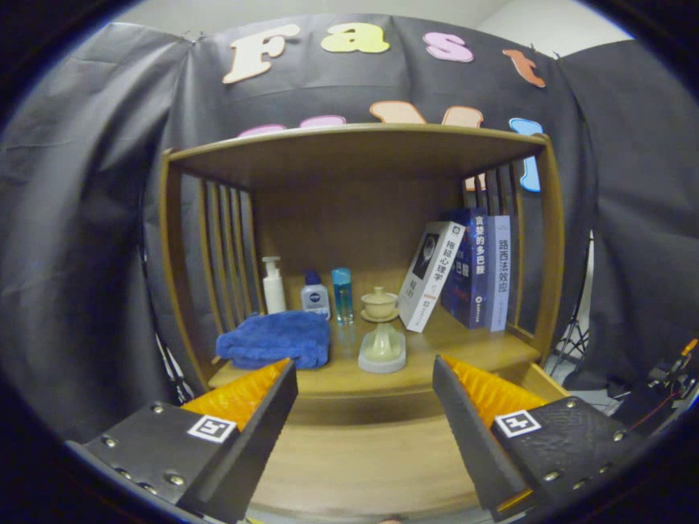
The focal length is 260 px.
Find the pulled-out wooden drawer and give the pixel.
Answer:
(360,462)

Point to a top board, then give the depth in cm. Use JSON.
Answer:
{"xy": [360, 151], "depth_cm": 37.4}

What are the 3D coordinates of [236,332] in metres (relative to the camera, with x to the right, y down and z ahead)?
(-0.188, 0.133, 0.395)

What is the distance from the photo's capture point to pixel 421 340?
1.522 ft

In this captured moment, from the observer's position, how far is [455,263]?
0.535 meters

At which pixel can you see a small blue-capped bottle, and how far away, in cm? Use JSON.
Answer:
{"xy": [316, 293], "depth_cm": 58.8}

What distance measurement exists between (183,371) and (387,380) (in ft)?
2.400

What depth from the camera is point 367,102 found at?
0.640m

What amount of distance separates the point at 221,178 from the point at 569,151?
1155mm

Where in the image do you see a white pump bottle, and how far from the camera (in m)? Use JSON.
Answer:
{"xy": [273, 284], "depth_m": 0.580}

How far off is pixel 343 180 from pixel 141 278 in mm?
651

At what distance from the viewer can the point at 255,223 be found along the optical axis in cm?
64.1

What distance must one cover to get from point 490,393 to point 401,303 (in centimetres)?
52.0

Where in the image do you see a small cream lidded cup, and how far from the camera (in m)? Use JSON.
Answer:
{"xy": [380, 304], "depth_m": 0.555}

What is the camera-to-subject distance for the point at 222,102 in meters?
0.640

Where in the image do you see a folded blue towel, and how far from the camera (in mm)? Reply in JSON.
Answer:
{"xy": [276, 338], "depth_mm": 385}

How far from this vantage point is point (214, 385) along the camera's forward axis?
1.050ft

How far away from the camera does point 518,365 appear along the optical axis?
12.64 inches

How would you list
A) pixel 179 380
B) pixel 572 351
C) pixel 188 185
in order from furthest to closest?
1. pixel 572 351
2. pixel 179 380
3. pixel 188 185

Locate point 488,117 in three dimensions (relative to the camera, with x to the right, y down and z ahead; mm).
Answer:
(442, -545, 647)

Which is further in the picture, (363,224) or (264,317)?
(363,224)

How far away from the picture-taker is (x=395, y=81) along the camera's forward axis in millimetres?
629

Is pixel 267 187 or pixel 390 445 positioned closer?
pixel 390 445
